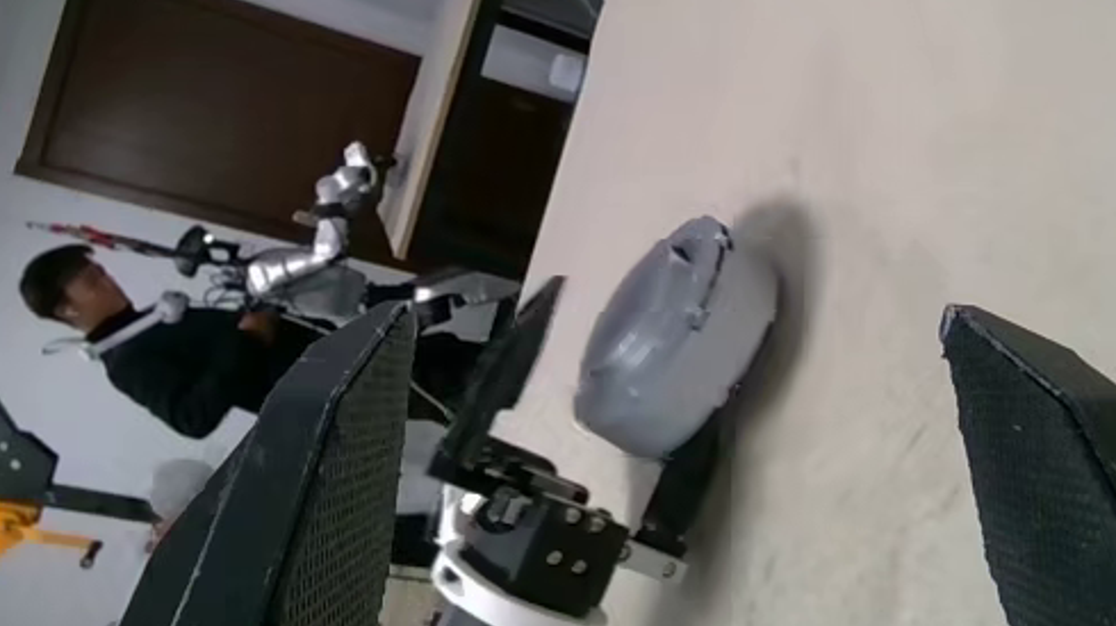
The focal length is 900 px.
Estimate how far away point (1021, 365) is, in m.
0.087
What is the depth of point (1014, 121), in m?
0.236
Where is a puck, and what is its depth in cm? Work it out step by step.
Position in the image: (668, 328)
Edge pixels: (608, 439), (737, 246)
Apparent size = √((737 - 608)² + (439 - 246)²) = 232 px
Physical size ≈ 8.7 cm
Depth = focal length × physical size / apparent size = 900 × 8.7 / 232 = 33.7 cm
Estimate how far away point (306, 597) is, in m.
0.068
